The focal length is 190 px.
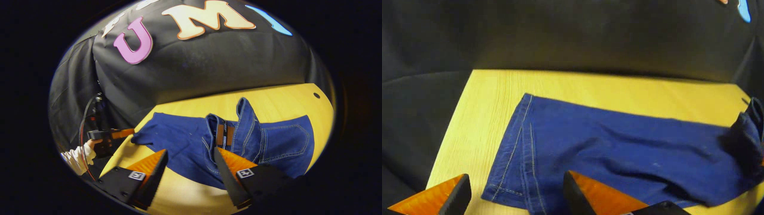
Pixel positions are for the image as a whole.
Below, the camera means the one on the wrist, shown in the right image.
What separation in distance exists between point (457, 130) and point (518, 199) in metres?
0.145

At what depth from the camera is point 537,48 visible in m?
0.357

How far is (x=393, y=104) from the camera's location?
0.286m

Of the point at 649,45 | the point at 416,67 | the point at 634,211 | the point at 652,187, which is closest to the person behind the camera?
the point at 634,211

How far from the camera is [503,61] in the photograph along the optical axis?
0.365 metres

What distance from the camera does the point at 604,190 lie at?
0.121m

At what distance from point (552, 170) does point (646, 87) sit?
0.336 meters

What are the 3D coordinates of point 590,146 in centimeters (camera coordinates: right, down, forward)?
(2.4, 5.7, 24.2)

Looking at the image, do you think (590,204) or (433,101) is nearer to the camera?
(590,204)

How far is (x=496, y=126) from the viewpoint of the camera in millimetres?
254

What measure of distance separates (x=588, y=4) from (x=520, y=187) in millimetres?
340

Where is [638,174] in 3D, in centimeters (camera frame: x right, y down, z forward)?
(8.8, 9.4, 21.7)

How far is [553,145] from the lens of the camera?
232 mm

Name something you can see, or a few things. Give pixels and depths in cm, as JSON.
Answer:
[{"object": "worktop", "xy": [492, 129], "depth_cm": 24.7}]

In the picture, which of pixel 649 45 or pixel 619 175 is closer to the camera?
pixel 619 175

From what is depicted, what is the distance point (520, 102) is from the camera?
294mm

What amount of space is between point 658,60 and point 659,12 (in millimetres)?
142

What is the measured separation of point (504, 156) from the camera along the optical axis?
0.672 feet
